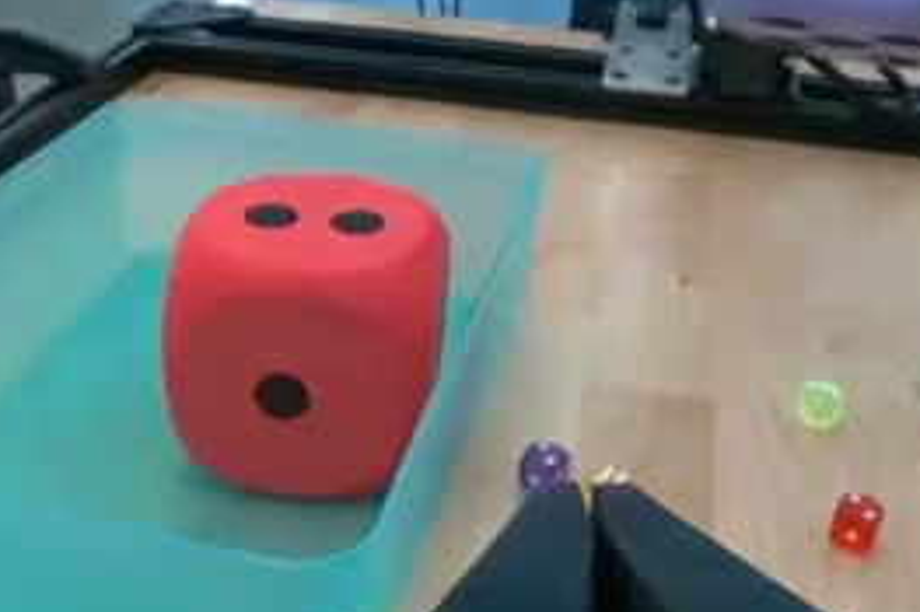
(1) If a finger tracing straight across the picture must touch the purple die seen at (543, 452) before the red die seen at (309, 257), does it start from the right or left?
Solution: Right
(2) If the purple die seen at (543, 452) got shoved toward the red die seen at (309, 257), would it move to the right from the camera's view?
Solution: No
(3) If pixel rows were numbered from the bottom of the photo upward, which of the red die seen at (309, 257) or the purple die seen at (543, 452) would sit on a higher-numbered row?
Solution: The red die
